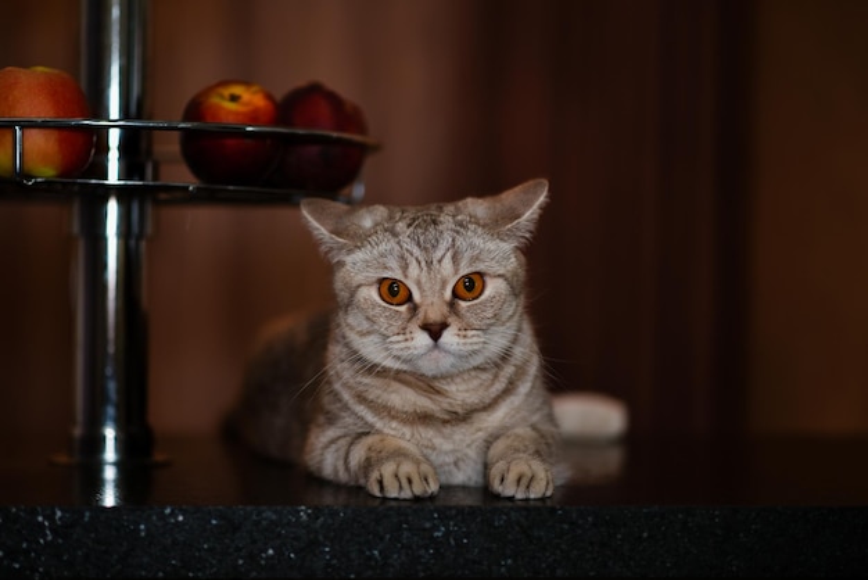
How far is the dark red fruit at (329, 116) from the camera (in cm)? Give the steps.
Edge pixels: (320, 82), (320, 193)
Physical span ≈ 7.2 cm
Span in pixels = 193 − 82 = 111 px
Focal length ≈ 2100 px
Distance = focal length × physical span ÷ span in pixels = 2100 × 7.2 ÷ 111 = 136.2 cm
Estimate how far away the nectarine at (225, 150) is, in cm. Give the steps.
Edge pixels: (229, 80), (229, 185)
Physical span ≈ 6.6 cm
Span in pixels = 185 − 80 = 105 px
Distance = focal length × physical span ÷ span in pixels = 2100 × 6.6 ÷ 105 = 132.0 cm
